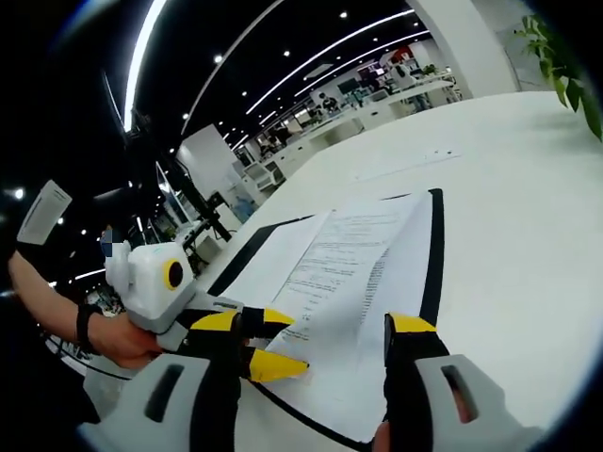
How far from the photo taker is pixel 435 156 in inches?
12.86

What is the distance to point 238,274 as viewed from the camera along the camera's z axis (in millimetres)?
417

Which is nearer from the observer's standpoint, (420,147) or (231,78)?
(420,147)

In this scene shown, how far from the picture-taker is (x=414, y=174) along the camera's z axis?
32.4cm

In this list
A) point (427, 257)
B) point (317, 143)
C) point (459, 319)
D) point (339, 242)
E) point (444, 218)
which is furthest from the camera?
point (317, 143)

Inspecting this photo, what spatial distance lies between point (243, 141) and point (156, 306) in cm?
590.2

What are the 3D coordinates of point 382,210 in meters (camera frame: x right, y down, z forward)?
(0.110, -0.030, 0.280)

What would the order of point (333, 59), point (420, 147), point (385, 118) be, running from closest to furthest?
point (420, 147) < point (385, 118) < point (333, 59)

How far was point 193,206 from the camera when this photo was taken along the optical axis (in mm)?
684

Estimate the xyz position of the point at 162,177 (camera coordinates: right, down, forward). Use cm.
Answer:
(-47.5, -17.3, 50.4)

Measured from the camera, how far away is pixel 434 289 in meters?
0.149

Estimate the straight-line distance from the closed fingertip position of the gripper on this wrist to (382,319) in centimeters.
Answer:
6.6

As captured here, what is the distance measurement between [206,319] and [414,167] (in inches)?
16.08

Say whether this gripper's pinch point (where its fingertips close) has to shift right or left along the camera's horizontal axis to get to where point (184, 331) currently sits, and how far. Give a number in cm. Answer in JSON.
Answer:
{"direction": "left", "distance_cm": 11.6}

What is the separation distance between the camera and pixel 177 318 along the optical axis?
146 mm

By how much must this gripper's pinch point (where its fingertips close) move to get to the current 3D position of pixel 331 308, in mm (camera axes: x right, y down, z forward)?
(19, 19, 70)

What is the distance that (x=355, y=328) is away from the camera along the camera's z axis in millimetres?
159

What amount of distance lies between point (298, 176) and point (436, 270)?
0.776m

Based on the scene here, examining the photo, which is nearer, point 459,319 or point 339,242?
point 459,319

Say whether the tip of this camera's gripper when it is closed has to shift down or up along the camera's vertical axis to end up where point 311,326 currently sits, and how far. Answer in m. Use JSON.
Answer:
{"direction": "down", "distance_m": 0.036}

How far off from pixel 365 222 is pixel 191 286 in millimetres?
239

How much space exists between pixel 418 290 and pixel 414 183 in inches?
8.60

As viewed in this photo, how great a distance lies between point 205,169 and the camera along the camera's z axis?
4.042m

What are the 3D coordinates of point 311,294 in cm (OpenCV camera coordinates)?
(0.3, 7.5, 22.9)

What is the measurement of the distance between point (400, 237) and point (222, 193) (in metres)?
4.596

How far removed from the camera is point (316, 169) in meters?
0.799

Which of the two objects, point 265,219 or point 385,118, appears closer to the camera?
point 265,219
